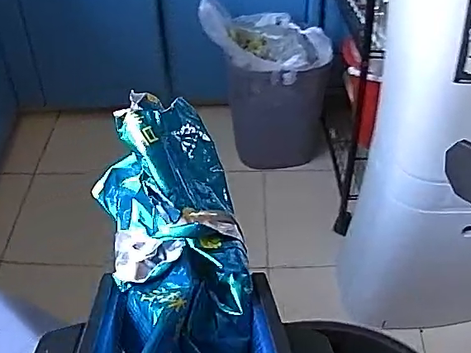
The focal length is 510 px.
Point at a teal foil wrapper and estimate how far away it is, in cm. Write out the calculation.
Location: (180, 254)
Edges: (114, 256), (244, 246)
Apparent size = √((244 - 114)² + (256 - 246)²) = 130 px
Physical size ≈ 2.9 cm
Distance = focal length × physical size / apparent size = 510 × 2.9 / 130 = 11.4 cm
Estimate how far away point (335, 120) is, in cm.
116.9
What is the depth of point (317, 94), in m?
1.125
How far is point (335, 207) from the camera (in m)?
1.155
